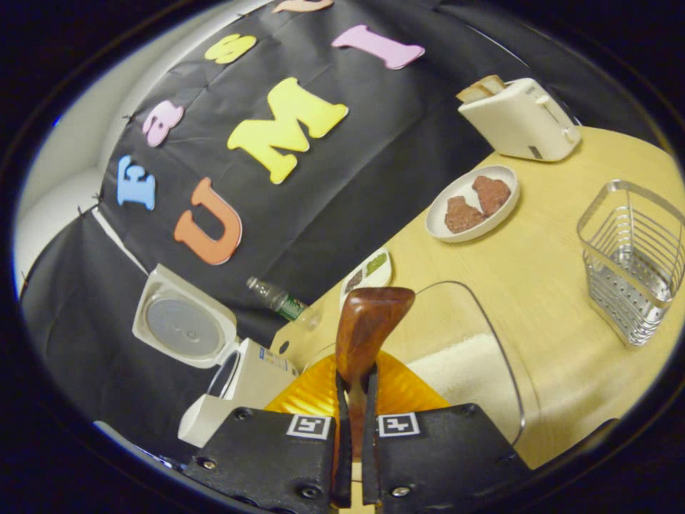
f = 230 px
Q1. How far is the wooden spoon seen at (366, 332) located from the rice cooker seen at (234, 396)?
A. 55.7 cm B. 27.5 cm
A1. B. 27.5 cm

Q2. Distance of the plate seen at (473, 203) from the lens?
A. 18.2 cm B. 39.2 cm C. 8.5 cm
A2. B. 39.2 cm

Q3. Does the plastic bottle seen at (280, 302) or the wooden spoon seen at (366, 332) sit farther from the camera?
A. the wooden spoon B. the plastic bottle
A3. B. the plastic bottle

Q4. What distance is there between the plate seen at (473, 203) and the surface at (325, 312)?
A. 148.4 cm B. 48.2 cm C. 27.5 cm D. 84.6 cm
A4. B. 48.2 cm

